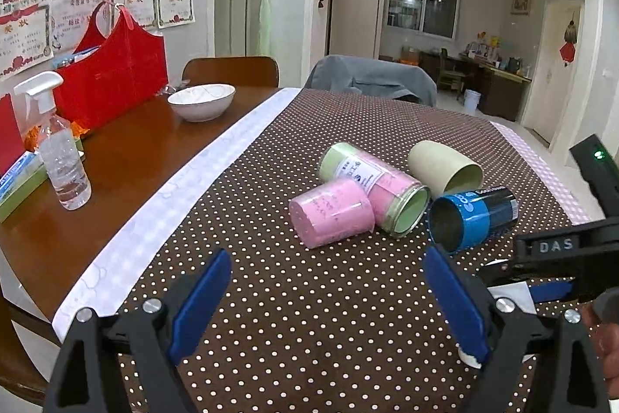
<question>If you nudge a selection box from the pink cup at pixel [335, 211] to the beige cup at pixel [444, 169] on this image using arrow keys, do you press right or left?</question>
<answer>right</answer>
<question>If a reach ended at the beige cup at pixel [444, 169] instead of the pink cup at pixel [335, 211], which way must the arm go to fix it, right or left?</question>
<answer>left</answer>
